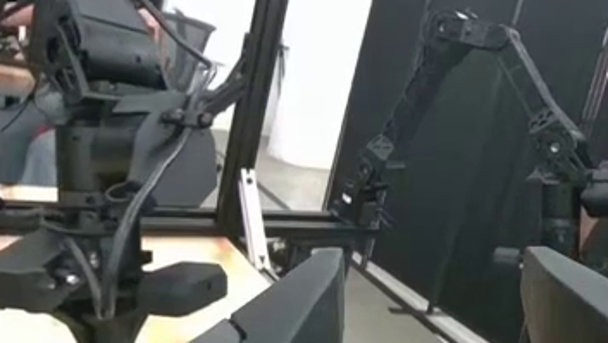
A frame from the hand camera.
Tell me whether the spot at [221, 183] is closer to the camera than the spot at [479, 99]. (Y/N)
Y
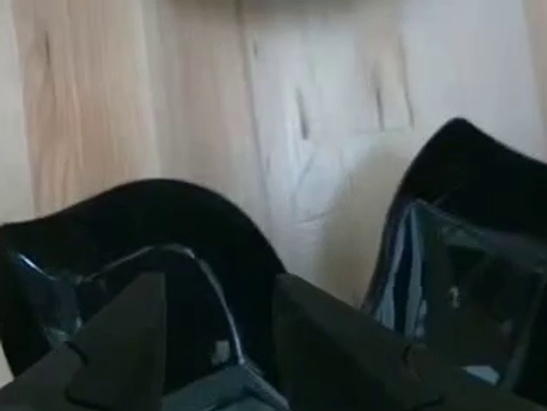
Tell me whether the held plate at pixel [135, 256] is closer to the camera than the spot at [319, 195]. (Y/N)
Y
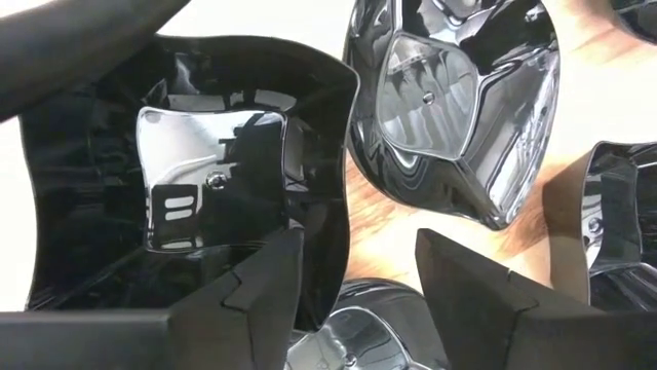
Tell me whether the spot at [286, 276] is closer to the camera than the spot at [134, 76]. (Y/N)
Y
